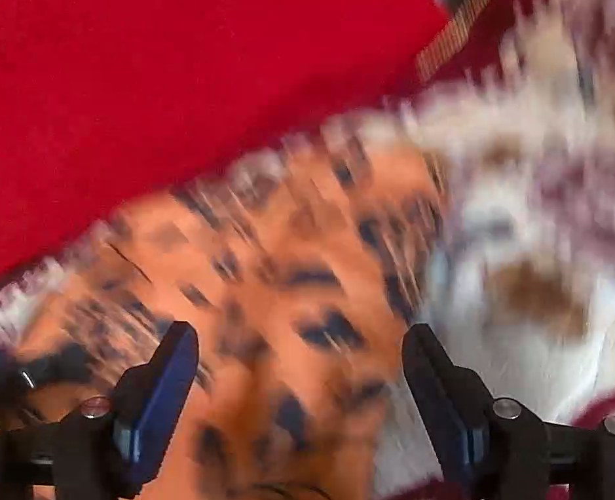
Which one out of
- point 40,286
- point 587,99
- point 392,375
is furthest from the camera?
point 40,286

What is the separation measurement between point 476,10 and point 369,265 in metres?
0.395

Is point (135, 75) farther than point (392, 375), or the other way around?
point (135, 75)

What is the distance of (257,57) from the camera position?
461 millimetres

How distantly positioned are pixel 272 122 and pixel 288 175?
9.50 inches

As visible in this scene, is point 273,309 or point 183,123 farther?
point 183,123

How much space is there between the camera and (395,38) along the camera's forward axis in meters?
0.444

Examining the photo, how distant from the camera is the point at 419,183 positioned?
24.1cm

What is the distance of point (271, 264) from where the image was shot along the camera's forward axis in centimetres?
22.6

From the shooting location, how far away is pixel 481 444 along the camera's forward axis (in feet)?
0.232

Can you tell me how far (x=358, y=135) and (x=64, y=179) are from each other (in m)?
0.484

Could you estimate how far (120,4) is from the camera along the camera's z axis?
0.450 metres

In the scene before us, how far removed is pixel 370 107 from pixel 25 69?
55.2 cm

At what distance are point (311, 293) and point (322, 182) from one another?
8.0 centimetres

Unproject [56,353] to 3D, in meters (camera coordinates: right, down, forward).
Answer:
(-0.151, 0.066, 0.206)

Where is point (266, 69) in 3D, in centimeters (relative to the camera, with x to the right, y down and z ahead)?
(-4.9, -22.3, 46.2)

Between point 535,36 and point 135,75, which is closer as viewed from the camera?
point 535,36

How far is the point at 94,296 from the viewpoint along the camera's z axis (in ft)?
0.762

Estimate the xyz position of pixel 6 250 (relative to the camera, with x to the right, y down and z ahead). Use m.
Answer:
(-0.520, 0.012, 0.557)

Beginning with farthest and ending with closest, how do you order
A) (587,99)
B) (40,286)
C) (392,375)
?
(40,286), (587,99), (392,375)

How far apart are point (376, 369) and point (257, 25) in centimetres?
44.4

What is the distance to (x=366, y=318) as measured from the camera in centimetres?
18.9

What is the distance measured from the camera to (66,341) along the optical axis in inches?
8.36
